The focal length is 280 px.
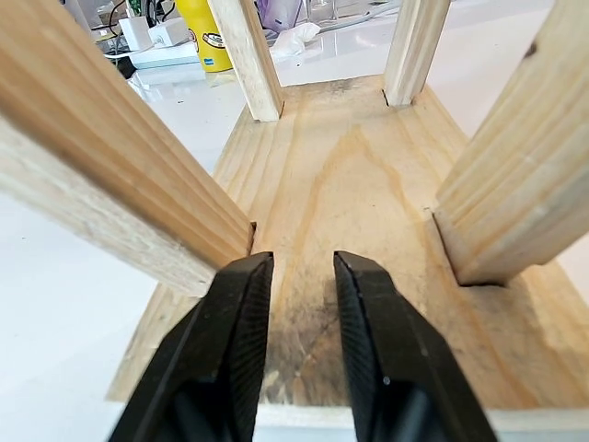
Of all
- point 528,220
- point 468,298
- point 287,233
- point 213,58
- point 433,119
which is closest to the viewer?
point 528,220

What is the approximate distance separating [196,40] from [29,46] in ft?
1.562

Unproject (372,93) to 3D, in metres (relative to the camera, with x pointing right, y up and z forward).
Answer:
(0.056, 0.115, 0.218)

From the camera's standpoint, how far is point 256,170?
17.0cm

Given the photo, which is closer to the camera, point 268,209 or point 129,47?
point 268,209

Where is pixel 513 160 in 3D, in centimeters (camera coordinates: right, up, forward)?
(5.9, 2.2, 7.8)

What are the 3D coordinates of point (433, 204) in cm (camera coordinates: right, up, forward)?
(5.9, 1.6, 12.4)

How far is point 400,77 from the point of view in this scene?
0.630 ft

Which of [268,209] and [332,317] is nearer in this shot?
[332,317]

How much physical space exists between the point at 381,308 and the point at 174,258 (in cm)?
6.6

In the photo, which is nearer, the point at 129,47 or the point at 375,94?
the point at 375,94

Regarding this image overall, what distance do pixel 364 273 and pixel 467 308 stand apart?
0.139 ft

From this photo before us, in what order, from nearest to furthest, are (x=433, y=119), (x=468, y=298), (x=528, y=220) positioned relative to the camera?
(x=528, y=220)
(x=468, y=298)
(x=433, y=119)

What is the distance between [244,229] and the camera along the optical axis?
0.127 metres

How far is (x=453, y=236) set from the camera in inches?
4.09

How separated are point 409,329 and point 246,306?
37mm

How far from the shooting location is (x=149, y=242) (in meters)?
0.082

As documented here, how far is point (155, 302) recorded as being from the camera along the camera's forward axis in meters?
0.112

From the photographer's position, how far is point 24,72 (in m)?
0.060

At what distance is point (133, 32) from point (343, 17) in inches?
15.77

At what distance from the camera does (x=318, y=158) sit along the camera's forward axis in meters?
0.166

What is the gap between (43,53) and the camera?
0.065 metres
